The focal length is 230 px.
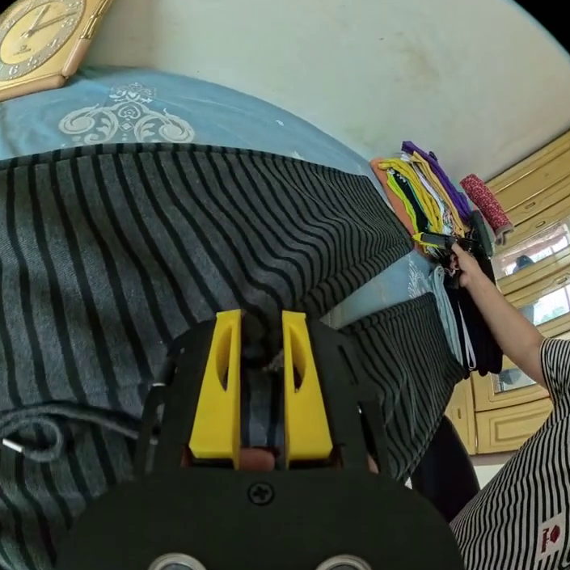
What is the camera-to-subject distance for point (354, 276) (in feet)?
1.237

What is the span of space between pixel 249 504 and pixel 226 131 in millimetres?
509

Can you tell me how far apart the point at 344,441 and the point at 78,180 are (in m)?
0.308

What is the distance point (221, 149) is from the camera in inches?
12.73

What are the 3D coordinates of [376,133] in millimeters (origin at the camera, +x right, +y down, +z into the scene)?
(376, -623, 791)

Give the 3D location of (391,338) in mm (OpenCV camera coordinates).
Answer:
(195, 89, 381)

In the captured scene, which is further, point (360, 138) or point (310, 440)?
point (360, 138)

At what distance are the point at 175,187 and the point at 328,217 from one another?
0.863 feet

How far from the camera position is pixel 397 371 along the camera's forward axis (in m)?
0.339

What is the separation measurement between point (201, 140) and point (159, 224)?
0.743 ft

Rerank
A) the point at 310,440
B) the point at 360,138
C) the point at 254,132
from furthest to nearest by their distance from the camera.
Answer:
the point at 360,138
the point at 254,132
the point at 310,440

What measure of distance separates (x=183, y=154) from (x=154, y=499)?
355 mm

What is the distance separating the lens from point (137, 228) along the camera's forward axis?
193 mm

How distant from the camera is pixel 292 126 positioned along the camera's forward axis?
581mm

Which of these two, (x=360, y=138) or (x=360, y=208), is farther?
(x=360, y=138)

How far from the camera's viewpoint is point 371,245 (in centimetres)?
46.4

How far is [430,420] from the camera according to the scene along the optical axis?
37.0 cm

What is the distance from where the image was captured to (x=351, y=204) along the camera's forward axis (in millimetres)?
499

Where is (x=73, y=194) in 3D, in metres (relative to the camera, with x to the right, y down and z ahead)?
(-0.208, -0.104, 0.160)

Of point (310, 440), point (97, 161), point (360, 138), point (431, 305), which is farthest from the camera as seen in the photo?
point (360, 138)

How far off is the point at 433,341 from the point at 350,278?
363 millimetres

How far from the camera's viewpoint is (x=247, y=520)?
3.3 cm

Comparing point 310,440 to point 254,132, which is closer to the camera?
point 310,440
